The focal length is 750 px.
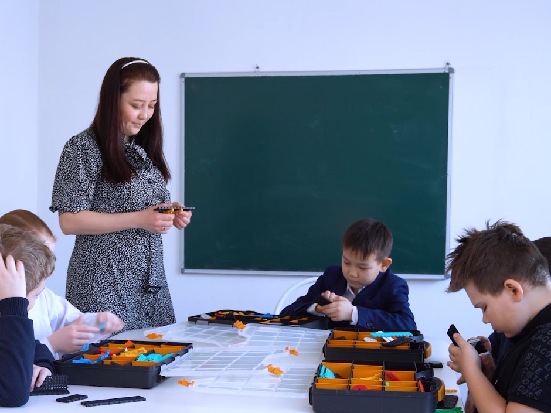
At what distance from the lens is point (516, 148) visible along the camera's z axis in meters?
3.84

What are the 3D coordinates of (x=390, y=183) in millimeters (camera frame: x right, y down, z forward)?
(583, -116, 3875)

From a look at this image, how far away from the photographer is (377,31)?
3884 millimetres

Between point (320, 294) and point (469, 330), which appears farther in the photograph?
point (469, 330)

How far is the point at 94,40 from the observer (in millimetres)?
4080

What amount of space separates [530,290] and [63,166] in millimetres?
1332

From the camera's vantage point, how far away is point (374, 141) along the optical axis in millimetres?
3876

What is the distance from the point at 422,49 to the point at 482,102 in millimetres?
398

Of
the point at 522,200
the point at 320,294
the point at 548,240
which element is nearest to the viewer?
the point at 548,240

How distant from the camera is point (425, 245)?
12.7ft

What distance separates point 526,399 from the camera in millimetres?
1444

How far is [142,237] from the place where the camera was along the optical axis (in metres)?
2.28

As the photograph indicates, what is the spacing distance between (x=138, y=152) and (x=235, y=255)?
170cm

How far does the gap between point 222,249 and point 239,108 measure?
758 millimetres

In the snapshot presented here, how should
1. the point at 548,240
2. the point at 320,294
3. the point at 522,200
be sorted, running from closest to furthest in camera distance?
the point at 548,240
the point at 320,294
the point at 522,200

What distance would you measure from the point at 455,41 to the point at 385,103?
46 cm

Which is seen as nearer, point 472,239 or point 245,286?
point 472,239

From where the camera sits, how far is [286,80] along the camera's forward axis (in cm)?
392

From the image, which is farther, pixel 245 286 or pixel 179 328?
pixel 245 286

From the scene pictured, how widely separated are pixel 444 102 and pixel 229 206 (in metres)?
1.21

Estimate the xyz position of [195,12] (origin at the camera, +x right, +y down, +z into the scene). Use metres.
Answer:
(-0.43, -1.05, 3.99)

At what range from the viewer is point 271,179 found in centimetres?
394

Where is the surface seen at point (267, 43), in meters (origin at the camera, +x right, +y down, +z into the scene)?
(-0.04, -0.86, 3.95)
